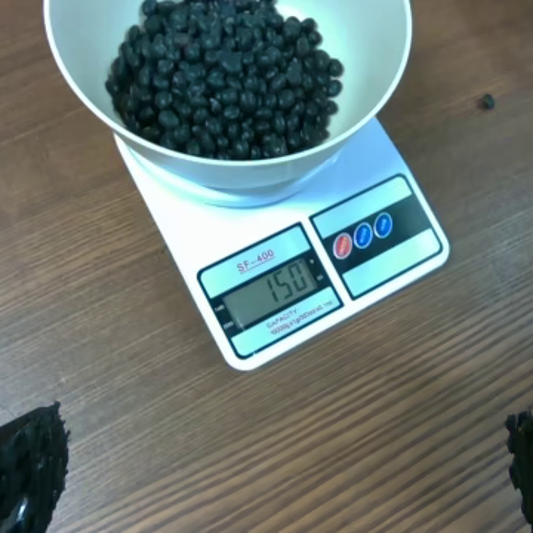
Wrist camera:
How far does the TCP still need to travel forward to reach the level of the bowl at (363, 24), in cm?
About 23 cm, forward only.
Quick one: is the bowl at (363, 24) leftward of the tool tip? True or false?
False.
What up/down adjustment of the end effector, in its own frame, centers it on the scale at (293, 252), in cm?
Move the gripper 4 cm down.
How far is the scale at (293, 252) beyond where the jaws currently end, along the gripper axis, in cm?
18 cm from the fingertips.
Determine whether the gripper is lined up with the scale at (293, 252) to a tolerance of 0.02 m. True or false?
False.
